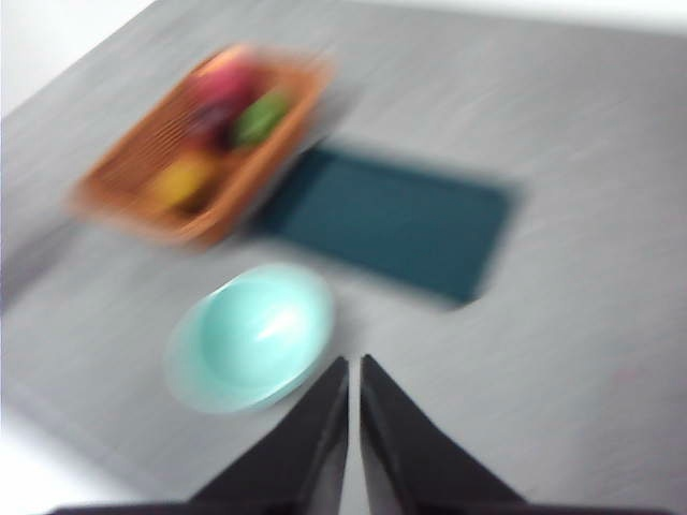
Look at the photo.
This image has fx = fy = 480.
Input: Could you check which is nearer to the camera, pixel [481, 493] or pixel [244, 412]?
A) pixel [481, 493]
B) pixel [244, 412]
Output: A) pixel [481, 493]
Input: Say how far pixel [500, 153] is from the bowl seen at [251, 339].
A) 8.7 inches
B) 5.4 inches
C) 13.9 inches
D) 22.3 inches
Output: C) 13.9 inches
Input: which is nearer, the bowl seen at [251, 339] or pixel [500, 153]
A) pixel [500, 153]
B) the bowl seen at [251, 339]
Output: B) the bowl seen at [251, 339]
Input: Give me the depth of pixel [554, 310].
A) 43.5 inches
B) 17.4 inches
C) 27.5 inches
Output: B) 17.4 inches
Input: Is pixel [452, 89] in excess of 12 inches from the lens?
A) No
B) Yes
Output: B) Yes
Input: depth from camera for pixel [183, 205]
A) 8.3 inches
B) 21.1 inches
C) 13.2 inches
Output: B) 21.1 inches
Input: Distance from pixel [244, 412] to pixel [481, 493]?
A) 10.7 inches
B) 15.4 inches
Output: B) 15.4 inches
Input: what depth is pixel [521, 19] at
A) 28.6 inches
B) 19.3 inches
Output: A) 28.6 inches
